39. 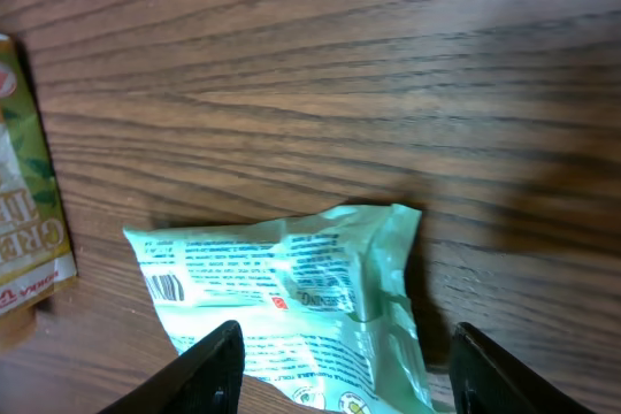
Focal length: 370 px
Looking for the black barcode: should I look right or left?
left
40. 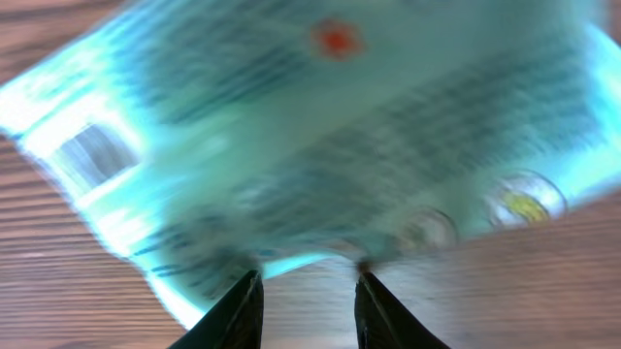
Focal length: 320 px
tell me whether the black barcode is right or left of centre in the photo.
left
